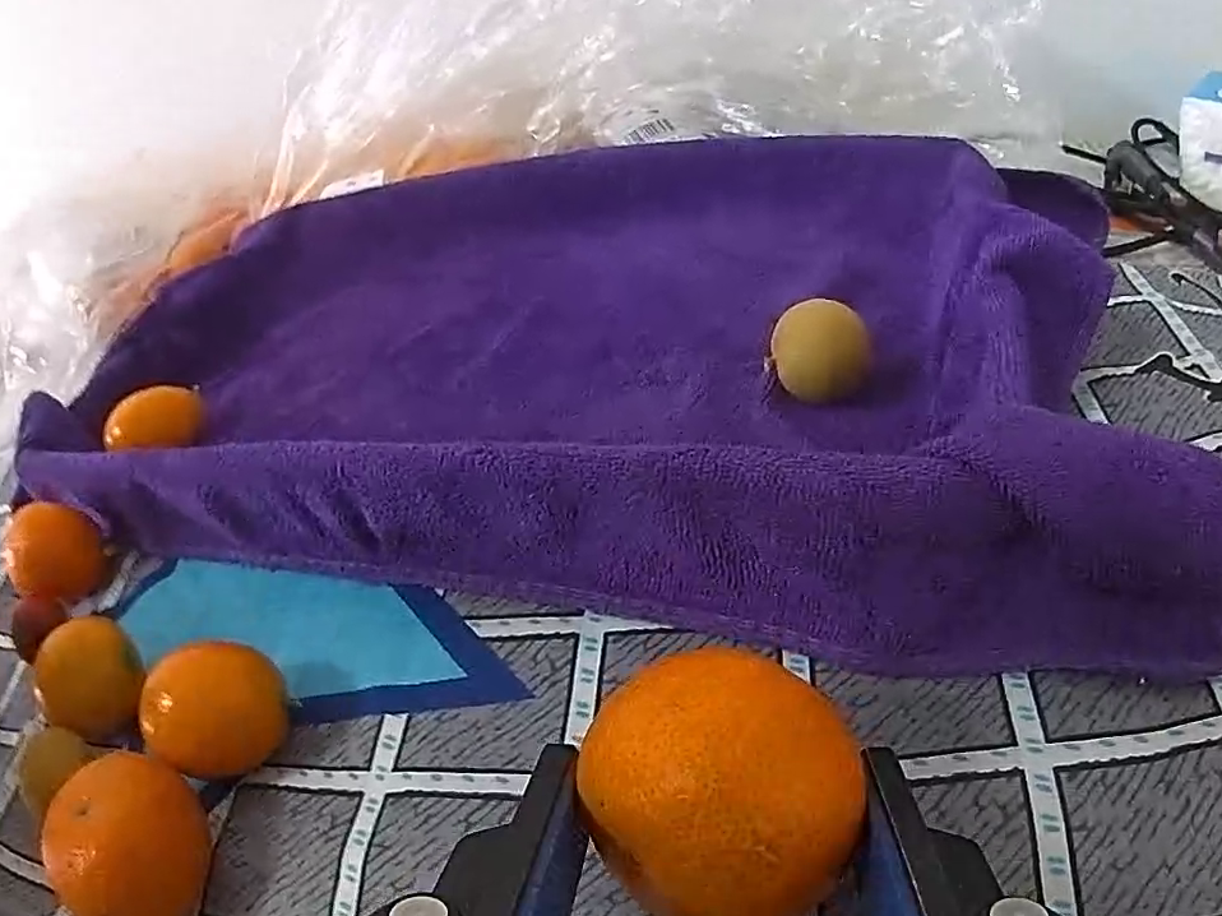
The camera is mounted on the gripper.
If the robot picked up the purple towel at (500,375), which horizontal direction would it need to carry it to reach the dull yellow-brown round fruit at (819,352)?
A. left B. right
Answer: B. right
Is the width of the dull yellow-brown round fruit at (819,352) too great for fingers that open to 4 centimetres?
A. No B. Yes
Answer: A. No
